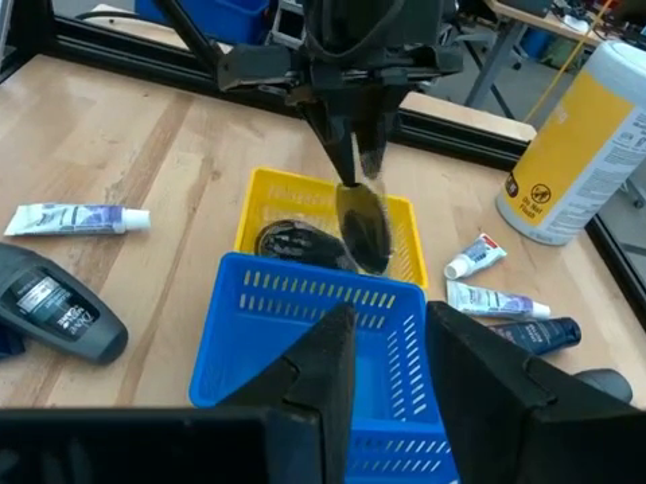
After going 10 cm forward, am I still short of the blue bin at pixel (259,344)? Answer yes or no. Yes.
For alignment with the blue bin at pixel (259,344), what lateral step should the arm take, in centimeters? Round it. Left 8 cm.
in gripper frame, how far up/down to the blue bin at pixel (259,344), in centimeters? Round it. Down 13 cm.
